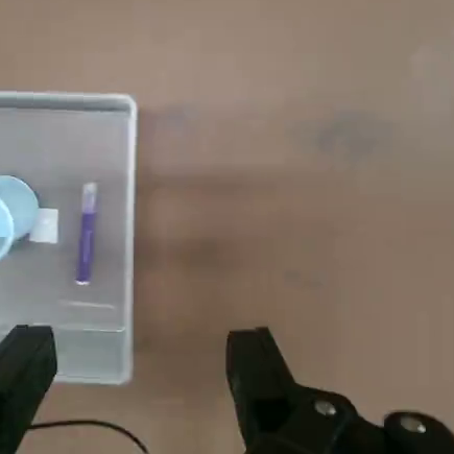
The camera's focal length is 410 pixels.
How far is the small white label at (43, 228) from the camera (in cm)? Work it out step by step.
Real size ≈ 4.4 cm
Opposite edges: (43, 209), (43, 242)
Size in pixels = 242 - 209 = 33 px
Depth = focal length × real size / size in pixels = 410 × 4.4 / 33 = 54.7 cm
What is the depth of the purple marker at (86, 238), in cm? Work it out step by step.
Real size ≈ 13.7 cm
Opposite edges: (82, 284), (91, 182)
Size in pixels = √((91 - 82)² + (284 - 182)²) = 102 px
Depth = focal length × real size / size in pixels = 410 × 13.7 / 102 = 55.1 cm
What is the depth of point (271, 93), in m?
0.49
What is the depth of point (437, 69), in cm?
48.5
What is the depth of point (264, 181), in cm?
51.1
